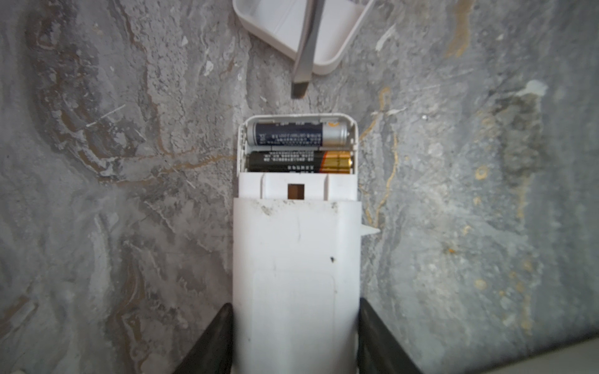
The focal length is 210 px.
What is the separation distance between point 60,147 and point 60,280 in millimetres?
70

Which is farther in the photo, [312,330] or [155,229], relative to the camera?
[155,229]

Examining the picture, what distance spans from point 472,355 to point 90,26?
24.6cm

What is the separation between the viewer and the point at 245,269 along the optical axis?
85 millimetres

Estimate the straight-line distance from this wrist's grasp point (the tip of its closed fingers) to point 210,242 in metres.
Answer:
0.051

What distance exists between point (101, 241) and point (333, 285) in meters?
0.125

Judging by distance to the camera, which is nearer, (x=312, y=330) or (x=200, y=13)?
(x=312, y=330)

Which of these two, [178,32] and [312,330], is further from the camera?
[178,32]

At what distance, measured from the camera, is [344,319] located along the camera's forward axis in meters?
0.080

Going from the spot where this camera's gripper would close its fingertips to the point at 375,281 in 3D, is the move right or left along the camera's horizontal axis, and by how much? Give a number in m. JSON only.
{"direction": "right", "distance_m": 0.039}

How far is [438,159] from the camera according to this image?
0.306ft

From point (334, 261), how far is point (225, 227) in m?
0.057

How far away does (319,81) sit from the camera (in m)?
0.100

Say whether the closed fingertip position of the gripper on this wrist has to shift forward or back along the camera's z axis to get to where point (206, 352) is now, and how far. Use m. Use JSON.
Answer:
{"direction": "back", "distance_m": 0.028}

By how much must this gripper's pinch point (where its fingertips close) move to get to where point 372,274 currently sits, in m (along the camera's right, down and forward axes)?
(0.037, -0.016, 0.002)

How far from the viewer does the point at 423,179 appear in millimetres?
94

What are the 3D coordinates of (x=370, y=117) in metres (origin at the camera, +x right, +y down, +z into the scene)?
(0.036, -0.033, 0.097)

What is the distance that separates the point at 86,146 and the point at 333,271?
14.4cm

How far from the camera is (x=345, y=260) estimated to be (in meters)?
0.081

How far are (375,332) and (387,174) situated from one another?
6.0 centimetres

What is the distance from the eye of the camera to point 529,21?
8.9cm

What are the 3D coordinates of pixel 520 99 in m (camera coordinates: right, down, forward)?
(0.097, -0.037, 0.089)

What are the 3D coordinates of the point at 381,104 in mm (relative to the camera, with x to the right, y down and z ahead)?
(41, -38, 97)

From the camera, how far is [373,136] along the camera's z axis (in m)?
0.097

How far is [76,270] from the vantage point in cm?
11.7
